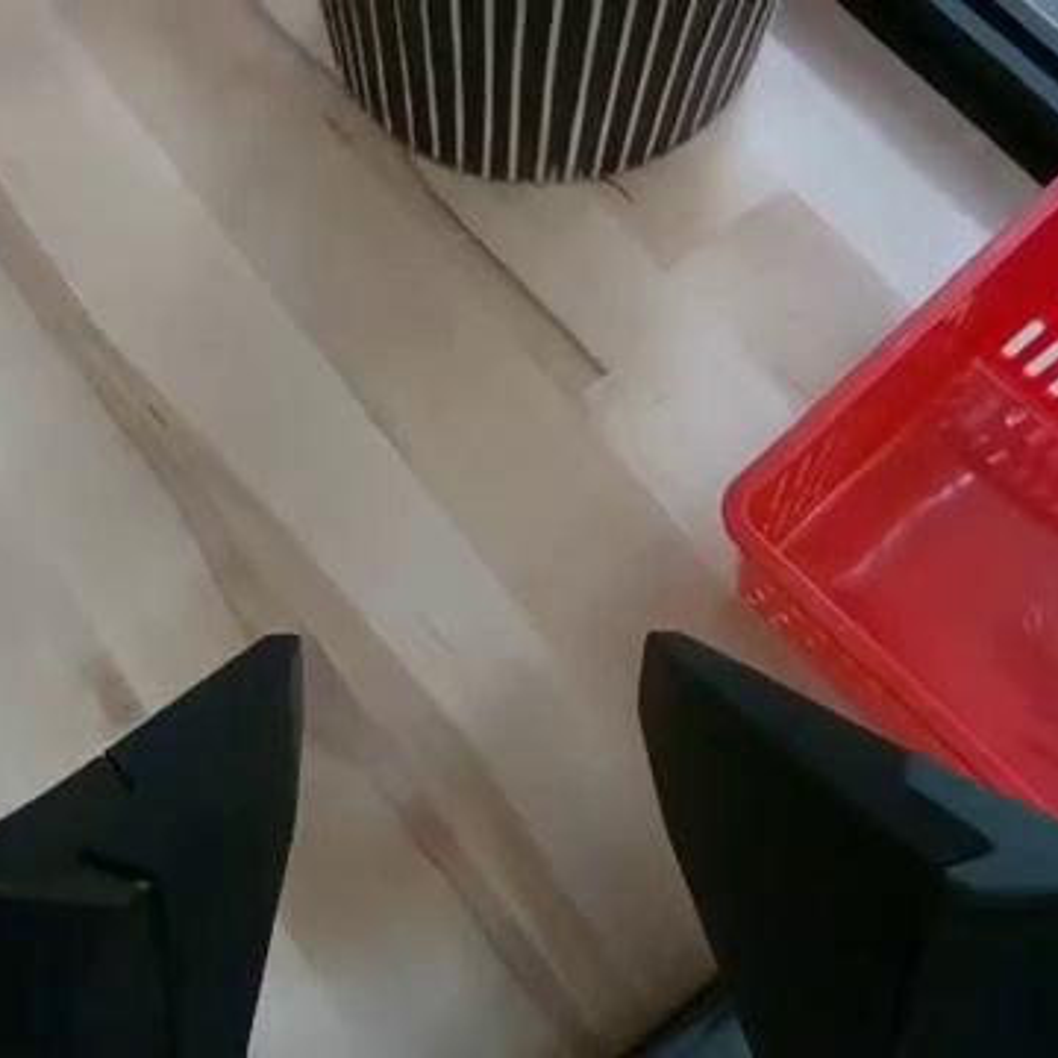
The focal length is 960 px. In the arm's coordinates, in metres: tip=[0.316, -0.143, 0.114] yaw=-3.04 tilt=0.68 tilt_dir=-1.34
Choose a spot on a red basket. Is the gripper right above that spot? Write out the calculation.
Red basket: at (1047, 545)
Where the gripper would land: (506, 767)
Offset right in the picture ≈ 0.131 m
Offset up in the picture ≈ 0.050 m
Picture right, in the arm's axes = (cos(yaw), sin(yaw)) = (cos(-3.04), sin(-3.04)) = (-0.995, -0.101)
Picture up, in the arm's axes = (-sin(yaw), cos(yaw)) = (0.101, -0.995)
Move = offset right * picture right + offset up * picture up = 0.131 * (-0.995, -0.101) + 0.050 * (0.101, -0.995) = (-0.125, -0.063) m
New position = tip + move = (0.316, -0.143) + (-0.125, -0.063) = (0.191, -0.206) m
Length of the move = sqrt((-0.125)^2 + (-0.063)^2) = 0.140 m
Lined up (within 0.02 m)? 0.140 >= 0.02, so no
